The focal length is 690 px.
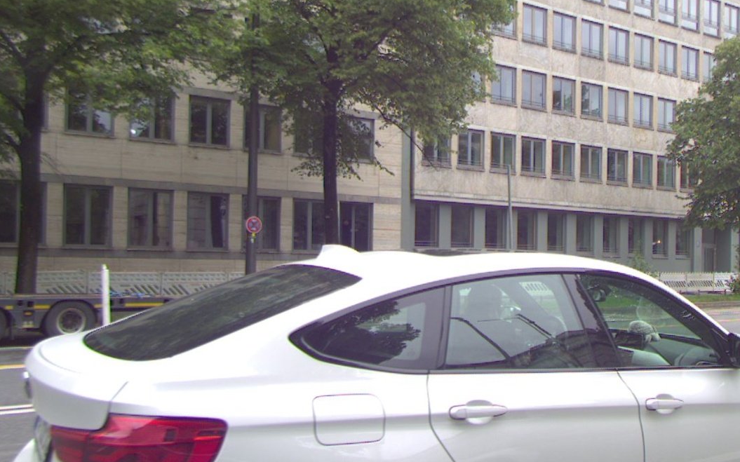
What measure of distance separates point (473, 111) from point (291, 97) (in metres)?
13.6

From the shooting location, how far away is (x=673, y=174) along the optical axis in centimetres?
3661

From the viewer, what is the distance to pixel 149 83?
13894mm

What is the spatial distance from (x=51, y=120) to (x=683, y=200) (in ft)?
91.4

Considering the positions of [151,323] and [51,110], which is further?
[51,110]

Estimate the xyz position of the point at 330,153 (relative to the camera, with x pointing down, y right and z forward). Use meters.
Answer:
(-2.14, -1.11, 20.34)

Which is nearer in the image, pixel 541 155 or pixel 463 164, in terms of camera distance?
pixel 463 164

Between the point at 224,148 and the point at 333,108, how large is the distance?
5.11m

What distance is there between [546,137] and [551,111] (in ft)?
4.21

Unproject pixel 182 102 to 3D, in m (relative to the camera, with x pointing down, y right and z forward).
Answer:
(-4.34, -6.54, 25.16)

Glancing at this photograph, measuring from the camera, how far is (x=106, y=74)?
1320 centimetres

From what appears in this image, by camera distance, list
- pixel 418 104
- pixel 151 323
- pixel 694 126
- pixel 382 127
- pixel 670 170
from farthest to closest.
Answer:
pixel 670 170
pixel 694 126
pixel 382 127
pixel 418 104
pixel 151 323

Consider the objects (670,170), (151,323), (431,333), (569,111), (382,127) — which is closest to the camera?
(151,323)

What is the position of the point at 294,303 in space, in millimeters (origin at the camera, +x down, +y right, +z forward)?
(299, -321, 3002)

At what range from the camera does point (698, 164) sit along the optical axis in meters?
32.9

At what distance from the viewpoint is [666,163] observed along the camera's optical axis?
37036 millimetres

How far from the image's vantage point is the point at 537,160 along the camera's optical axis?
107ft

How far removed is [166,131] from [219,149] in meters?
1.86

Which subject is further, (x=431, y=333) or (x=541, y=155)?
(x=541, y=155)

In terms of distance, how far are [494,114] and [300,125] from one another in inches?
489

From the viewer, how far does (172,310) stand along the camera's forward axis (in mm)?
2206

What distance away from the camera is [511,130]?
104 feet

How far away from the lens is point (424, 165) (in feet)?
96.8
